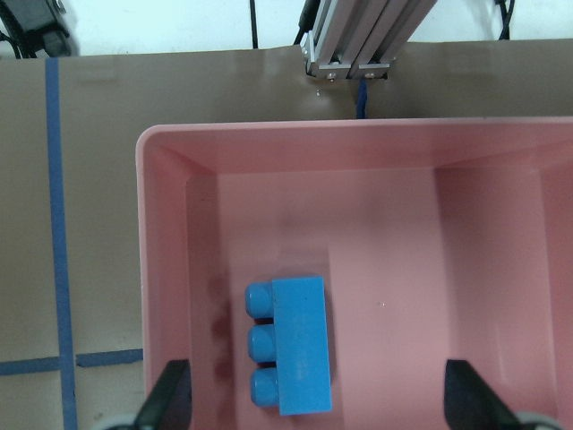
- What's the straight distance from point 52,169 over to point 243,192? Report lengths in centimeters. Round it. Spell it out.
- Fifteen centimetres.
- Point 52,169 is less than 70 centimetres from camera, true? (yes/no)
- Yes.
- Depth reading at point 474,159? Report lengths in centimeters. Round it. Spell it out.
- Thirty-three centimetres.
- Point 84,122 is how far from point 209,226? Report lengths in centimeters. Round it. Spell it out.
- Thirteen centimetres.
